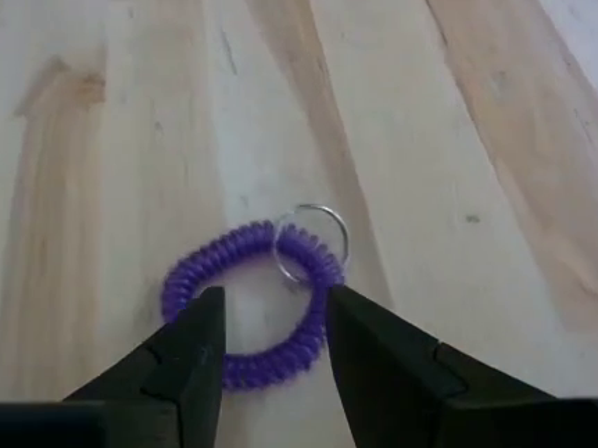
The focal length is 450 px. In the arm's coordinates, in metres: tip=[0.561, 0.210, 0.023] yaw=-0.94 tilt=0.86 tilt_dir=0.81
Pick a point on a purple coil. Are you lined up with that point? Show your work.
Purple coil: at (242, 304)
Going straight down, the gripper lands at: (294, 338)
Offset right in the image ≈ -0.016 m
Offset up in the image ≈ 0.012 m
Image right, in the arm's axes = (cos(yaw), sin(yaw)) = (cos(-0.94), sin(-0.94)) = (0.590, -0.808)
Image up, in the arm's axes = (-sin(yaw), cos(yaw)) = (0.808, 0.590)
Move = offset right * image right + offset up * image up = -0.016 * (0.590, -0.808) + 0.012 * (0.808, 0.590) = (0.000, 0.020) m
New position = tip + move = (0.561, 0.210) + (0.000, 0.020) = (0.561, 0.230) m
Length of the move = sqrt(0.000^2 + 0.020^2) = 0.02000 m
Lined up (within 0.02 m)? 0.02000 >= 0.02, so no
